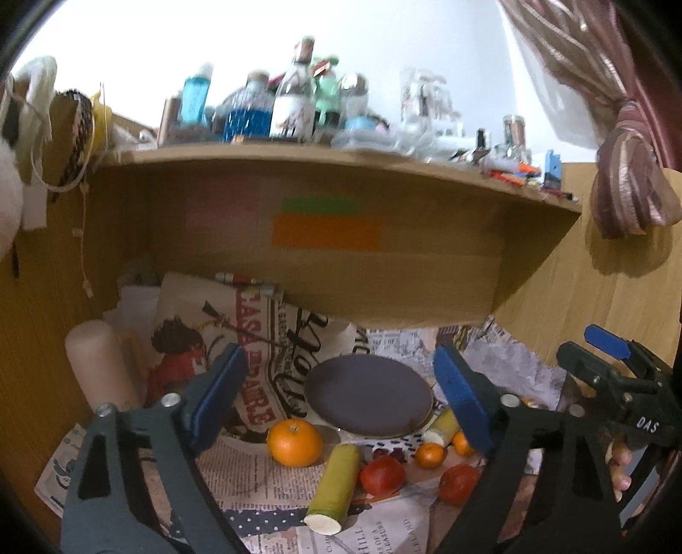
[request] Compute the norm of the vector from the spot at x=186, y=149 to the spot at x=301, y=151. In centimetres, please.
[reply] It comes to 12.5 centimetres.
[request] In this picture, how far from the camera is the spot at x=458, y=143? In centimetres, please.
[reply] 29.8 centimetres, roughly.
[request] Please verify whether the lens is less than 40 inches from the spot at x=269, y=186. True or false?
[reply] True.
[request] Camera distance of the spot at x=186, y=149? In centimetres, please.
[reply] 21.6 centimetres from the camera.
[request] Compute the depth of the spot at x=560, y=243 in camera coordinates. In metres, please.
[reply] About 0.368 metres from the camera.
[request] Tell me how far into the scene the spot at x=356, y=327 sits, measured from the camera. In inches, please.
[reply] Estimated at 20.2 inches.
